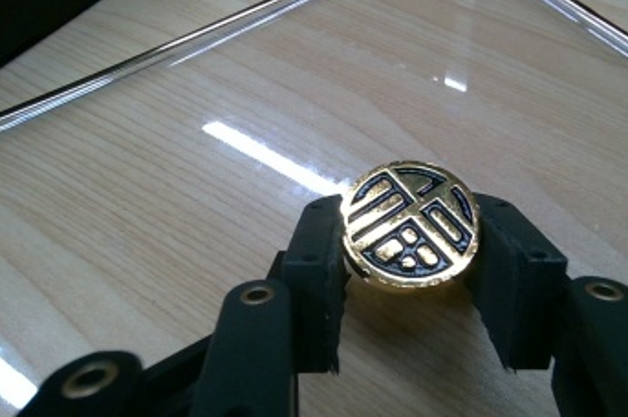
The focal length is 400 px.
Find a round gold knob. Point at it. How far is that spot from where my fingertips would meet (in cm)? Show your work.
Where the fingertips would meet: at (402, 220), depth ≈ 11.2 cm
Round gold knob: at (407, 209), depth ≈ 8.9 cm
Ahead = object depth - fingertip depth = 8.9 - 11.2 = -2.3 cm
Right of the fingertips ≈ -0.1 cm
Down from the fingertips ≈ -0.4 cm
Total distance = √(ahead² + right² + down²) = √((-2.3)² + (-0.1)² + (-0.4)²) = 2.3 cm
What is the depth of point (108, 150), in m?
0.136
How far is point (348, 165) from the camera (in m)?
0.132
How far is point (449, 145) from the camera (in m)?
0.136
